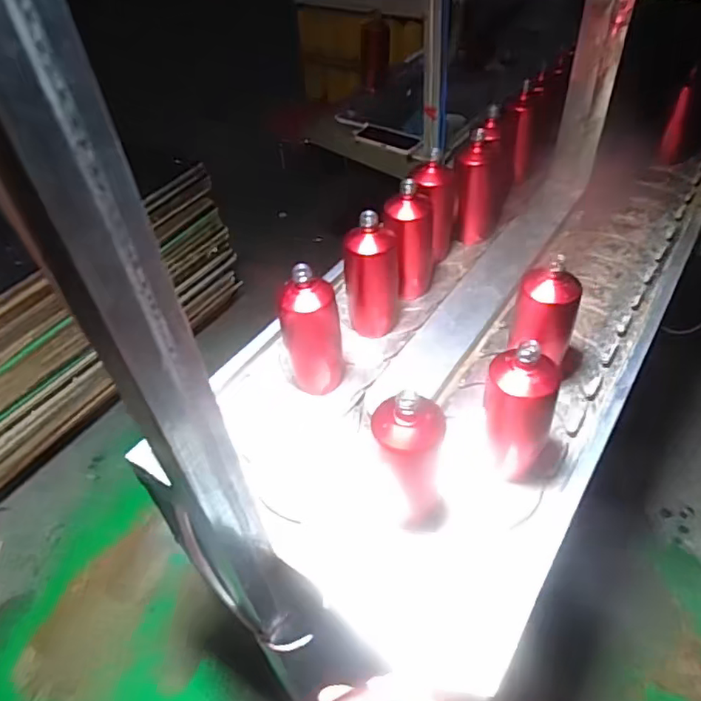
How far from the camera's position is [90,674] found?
1266 mm

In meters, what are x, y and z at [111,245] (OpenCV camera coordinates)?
(-0.143, -0.063, 0.350)

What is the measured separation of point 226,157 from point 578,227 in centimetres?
141.9

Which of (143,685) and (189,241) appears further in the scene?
(189,241)

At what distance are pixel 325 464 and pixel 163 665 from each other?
2.584ft

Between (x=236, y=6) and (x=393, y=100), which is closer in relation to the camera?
(x=393, y=100)

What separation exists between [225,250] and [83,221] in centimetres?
160.5

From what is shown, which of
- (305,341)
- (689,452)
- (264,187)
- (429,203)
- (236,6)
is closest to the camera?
(305,341)

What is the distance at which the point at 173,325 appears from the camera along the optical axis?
0.417m

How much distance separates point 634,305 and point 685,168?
49.3 cm

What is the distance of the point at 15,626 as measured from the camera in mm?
1313

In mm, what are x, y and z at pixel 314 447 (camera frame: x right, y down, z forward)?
(-51, 139, 833)

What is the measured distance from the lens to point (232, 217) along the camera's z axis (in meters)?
2.262

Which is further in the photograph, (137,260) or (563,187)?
(563,187)

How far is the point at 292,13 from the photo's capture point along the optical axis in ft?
7.280

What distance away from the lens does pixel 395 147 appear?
1.489 meters

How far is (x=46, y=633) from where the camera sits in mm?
1309

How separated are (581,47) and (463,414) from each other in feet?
2.398

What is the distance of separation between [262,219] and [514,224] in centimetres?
139.1

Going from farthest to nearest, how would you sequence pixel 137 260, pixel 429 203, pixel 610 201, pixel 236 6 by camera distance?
pixel 236 6 > pixel 610 201 > pixel 429 203 > pixel 137 260

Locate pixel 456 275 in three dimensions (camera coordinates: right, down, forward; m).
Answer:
(0.192, -0.136, 1.056)

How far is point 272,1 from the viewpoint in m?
2.041

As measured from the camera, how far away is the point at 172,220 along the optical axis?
5.622 ft
